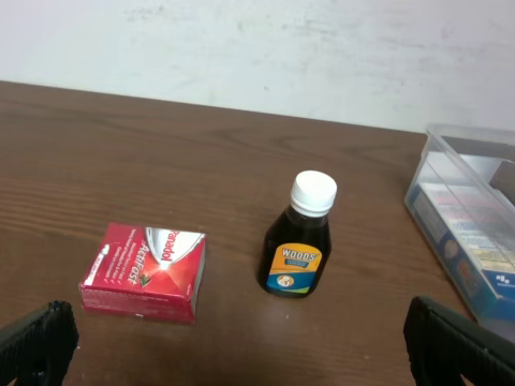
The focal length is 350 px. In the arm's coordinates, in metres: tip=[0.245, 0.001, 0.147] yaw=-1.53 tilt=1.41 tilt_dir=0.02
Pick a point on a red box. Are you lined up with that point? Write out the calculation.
Red box: pixel (142, 279)
Where the gripper would land, going straight down: below the picture
Error right in the picture ≈ -0.051 m
Error up in the picture ≈ 0.117 m
Picture right, in the arm's axes = (cos(yaw), sin(yaw)) = (cos(-1.53), sin(-1.53)) = (0.041, -0.999)
Picture up, in the arm's axes = (-sin(yaw), cos(yaw)) = (0.999, 0.041)
Move = error right * picture right + error up * picture up = -0.051 * (0.041, -0.999) + 0.117 * (0.999, 0.041) = (0.115, 0.056) m
New position = tip + move = (0.245, 0.001) + (0.115, 0.056) = (0.360, 0.057) m
Distance to move = sqrt(0.115^2 + 0.056^2) = 0.128 m
Lined up (within 0.02 m)? 0.128 >= 0.02, so no
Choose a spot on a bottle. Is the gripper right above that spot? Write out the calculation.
Bottle: pixel (297, 247)
Where the gripper would land, going straight down: below the picture
Error right in the picture ≈ 0.061 m
Error up in the picture ≈ 0.133 m
Picture right, in the arm's axes = (cos(yaw), sin(yaw)) = (cos(-1.53), sin(-1.53)) = (0.041, -0.999)
Picture up, in the arm's axes = (-sin(yaw), cos(yaw)) = (0.999, 0.041)
Move = error right * picture right + error up * picture up = 0.061 * (0.041, -0.999) + 0.133 * (0.999, 0.041) = (0.135, -0.055) m
New position = tip + move = (0.245, 0.001) + (0.135, -0.055) = (0.380, -0.054) m
Distance to move = sqrt(0.135^2 + (-0.055)^2) = 0.146 m
Lined up (within 0.02 m)? 0.146 >= 0.02, so no
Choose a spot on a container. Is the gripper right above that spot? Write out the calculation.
Container: pixel (495, 228)
Where the gripper would land, going straight down: below the picture
Error right in the picture ≈ 0.235 m
Error up in the picture ≈ 0.163 m
Picture right, in the arm's axes = (cos(yaw), sin(yaw)) = (cos(-1.53), sin(-1.53)) = (0.041, -0.999)
Picture up, in the arm's axes = (-sin(yaw), cos(yaw)) = (0.999, 0.041)
Move = error right * picture right + error up * picture up = 0.235 * (0.041, -0.999) + 0.163 * (0.999, 0.041) = (0.172, -0.228) m
New position = tip + move = (0.245, 0.001) + (0.172, -0.228) = (0.417, -0.227) m
Distance to move = sqrt(0.172^2 + (-0.228)^2) = 0.286 m
Lined up (within 0.02 m)? 0.286 >= 0.02, so no
